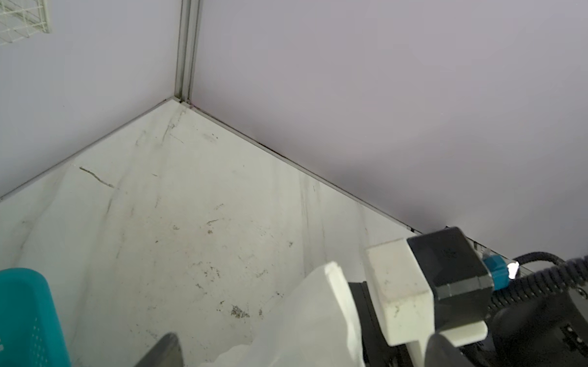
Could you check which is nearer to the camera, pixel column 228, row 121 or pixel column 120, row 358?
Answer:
Pixel column 120, row 358.
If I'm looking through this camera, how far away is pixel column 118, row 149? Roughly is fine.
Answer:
0.64 meters.
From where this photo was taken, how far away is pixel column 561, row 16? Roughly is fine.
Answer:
0.49 meters.
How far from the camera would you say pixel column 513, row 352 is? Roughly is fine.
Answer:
0.18 meters.
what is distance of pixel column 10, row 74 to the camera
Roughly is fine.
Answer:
0.45 meters.
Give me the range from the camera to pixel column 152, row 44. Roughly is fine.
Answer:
0.68 meters.
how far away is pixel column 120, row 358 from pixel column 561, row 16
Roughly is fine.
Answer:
0.78 meters.
